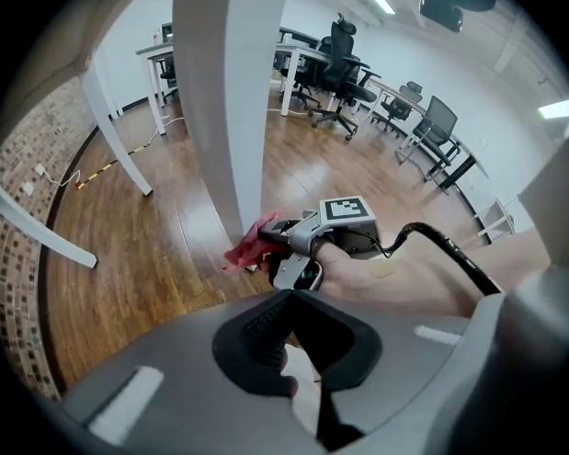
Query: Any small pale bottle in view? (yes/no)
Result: no
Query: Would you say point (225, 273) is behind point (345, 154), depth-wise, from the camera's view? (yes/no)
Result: no
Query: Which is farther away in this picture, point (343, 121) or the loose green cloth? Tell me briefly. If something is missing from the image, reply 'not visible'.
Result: not visible
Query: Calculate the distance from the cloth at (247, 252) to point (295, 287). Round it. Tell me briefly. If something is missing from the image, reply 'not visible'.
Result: The distance is about 0.13 m.
